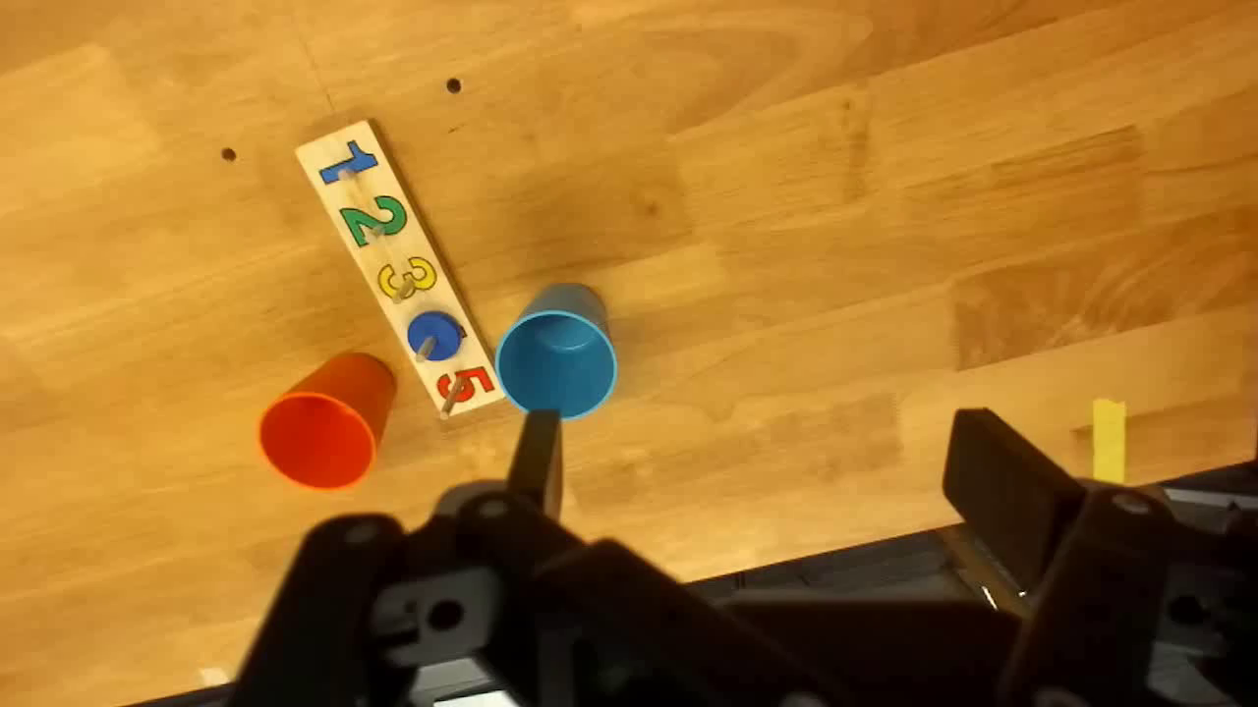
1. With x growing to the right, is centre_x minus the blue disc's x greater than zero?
Yes.
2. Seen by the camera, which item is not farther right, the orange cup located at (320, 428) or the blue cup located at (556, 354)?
The orange cup.
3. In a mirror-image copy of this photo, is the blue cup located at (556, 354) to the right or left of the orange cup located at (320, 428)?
Left.
